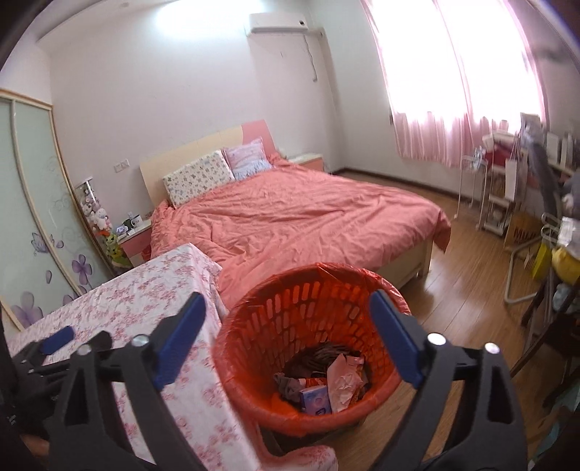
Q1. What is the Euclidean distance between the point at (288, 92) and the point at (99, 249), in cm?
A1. 301.1

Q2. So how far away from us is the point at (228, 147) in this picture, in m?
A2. 2.244

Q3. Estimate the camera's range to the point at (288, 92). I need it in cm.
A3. 243.5

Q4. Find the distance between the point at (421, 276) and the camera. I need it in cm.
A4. 120.8

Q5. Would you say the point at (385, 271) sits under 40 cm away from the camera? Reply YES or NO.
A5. NO

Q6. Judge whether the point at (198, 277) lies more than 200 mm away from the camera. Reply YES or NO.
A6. YES

